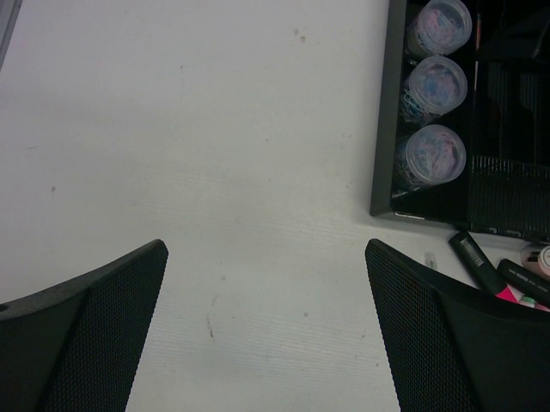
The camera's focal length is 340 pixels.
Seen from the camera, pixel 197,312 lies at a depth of 33 centimeters.
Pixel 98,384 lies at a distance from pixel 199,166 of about 27 centimeters.
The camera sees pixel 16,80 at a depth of 34 centimeters.
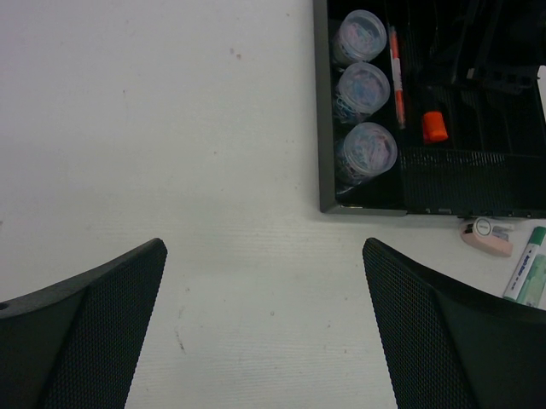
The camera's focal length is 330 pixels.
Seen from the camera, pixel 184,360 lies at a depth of 33 centimeters.
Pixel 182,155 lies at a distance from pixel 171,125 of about 4 centimeters.
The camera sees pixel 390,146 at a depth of 37 centimeters.
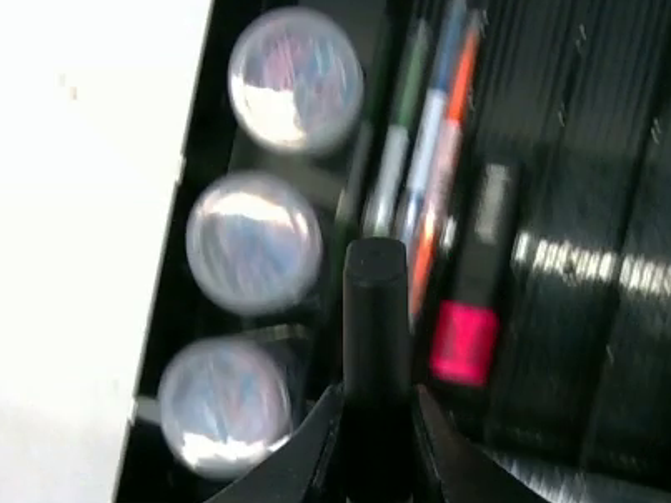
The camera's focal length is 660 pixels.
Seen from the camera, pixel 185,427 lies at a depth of 30 centimeters.
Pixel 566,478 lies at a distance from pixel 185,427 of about 18 centimeters.
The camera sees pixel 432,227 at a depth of 32 centimeters.
